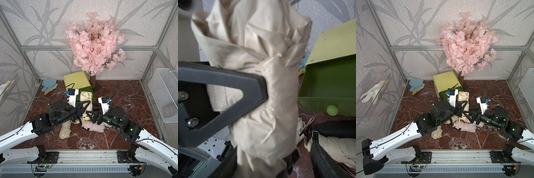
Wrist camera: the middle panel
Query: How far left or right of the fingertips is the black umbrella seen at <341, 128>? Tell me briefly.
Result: Estimate: 7.8 inches right.
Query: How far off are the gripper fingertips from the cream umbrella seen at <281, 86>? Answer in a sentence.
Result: I estimate 2.4 inches.
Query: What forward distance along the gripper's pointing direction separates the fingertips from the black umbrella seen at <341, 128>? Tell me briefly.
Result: About 6.6 inches, forward only.
